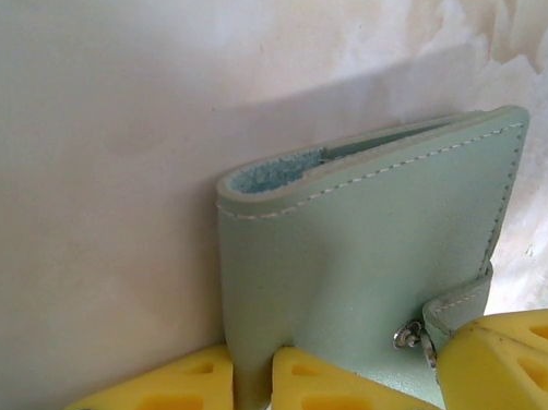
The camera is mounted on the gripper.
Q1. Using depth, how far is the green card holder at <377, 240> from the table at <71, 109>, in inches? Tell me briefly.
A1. About 2 inches apart.

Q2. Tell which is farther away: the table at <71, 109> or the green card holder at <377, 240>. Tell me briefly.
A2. the green card holder

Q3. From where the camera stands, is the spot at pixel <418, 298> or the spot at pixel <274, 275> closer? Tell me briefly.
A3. Going with the spot at pixel <274, 275>.

